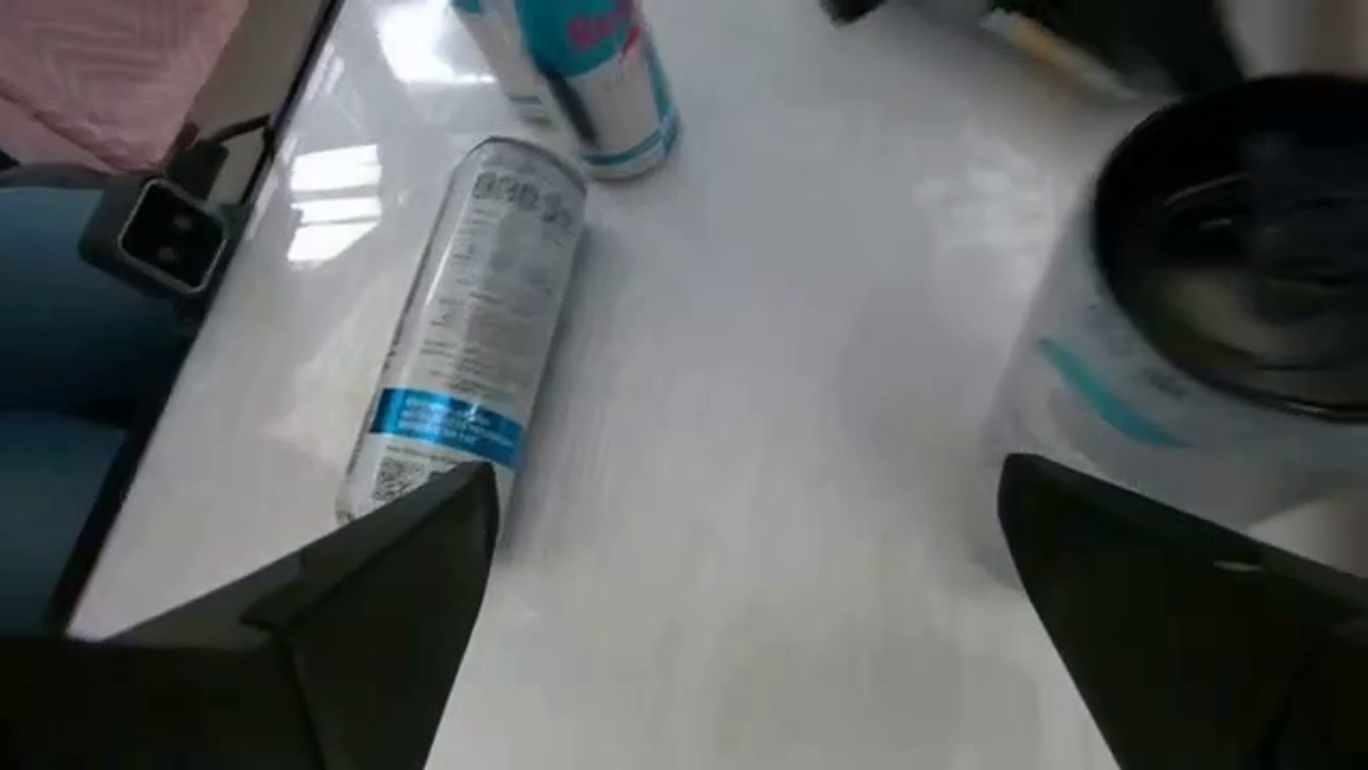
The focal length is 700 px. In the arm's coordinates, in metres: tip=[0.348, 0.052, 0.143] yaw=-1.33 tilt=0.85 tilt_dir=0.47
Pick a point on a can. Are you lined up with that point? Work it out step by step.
Can: pixel (449, 416)
Where the gripper would land if lowered straight down: (818, 620)
Offset right in the image ≈ -0.113 m
Offset up in the image ≈ 0.062 m
Image right, in the arm's axes = (cos(yaw), sin(yaw)) = (cos(-1.33), sin(-1.33)) = (0.238, -0.971)
Image up, in the arm's axes = (-sin(yaw), cos(yaw)) = (0.971, 0.238)
Move = offset right * image right + offset up * image up = -0.113 * (0.238, -0.971) + 0.062 * (0.971, 0.238) = (0.033, 0.124) m
New position = tip + move = (0.348, 0.052) + (0.033, 0.124) = (0.381, 0.176) m
Distance to move = sqrt(0.033^2 + 0.124^2) = 0.128 m
Lined up (within 0.02 m)? 0.128 >= 0.02, so no
